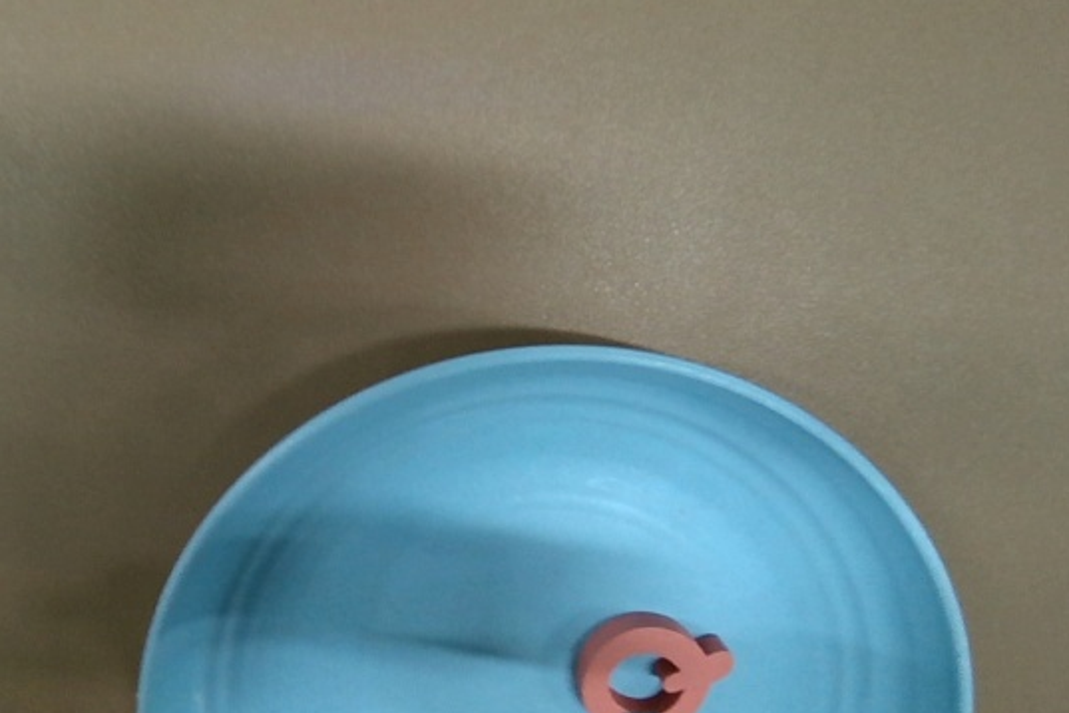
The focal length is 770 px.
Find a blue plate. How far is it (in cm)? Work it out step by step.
Location: (405, 560)
Edges: (150, 633), (966, 633)
Size in pixels = 966 - 150 = 816 px
True size ~ 18.4 cm
Depth = focal length * true size / size in pixels = 770 * 18.4 / 816 = 17.4 cm
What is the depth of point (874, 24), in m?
0.165
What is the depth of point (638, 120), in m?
0.170
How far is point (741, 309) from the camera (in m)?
0.181
